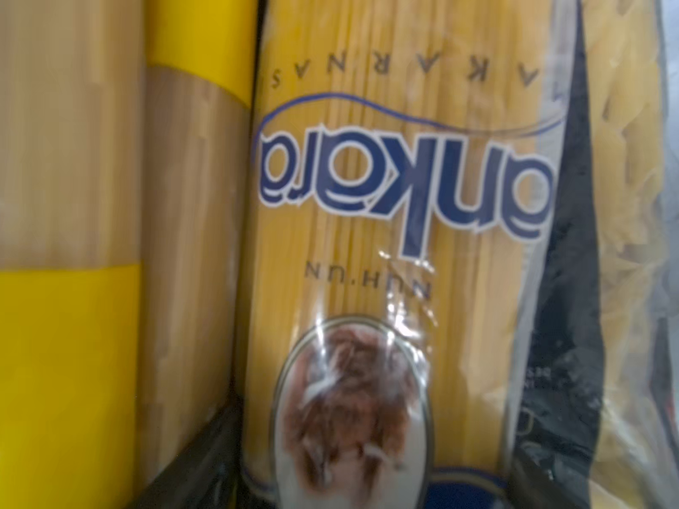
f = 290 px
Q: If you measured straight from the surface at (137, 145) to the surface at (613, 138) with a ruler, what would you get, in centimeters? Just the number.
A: 13.6
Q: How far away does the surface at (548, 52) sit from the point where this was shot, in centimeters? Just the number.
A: 6.1
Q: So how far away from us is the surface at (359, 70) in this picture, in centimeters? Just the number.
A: 6.4
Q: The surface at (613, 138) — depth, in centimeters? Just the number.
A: 8.8
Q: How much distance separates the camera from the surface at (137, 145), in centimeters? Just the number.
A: 6.4
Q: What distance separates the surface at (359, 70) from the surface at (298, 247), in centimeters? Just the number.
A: 4.0
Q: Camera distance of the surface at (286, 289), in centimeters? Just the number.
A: 7.0
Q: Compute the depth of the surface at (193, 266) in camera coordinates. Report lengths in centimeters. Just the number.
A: 7.8
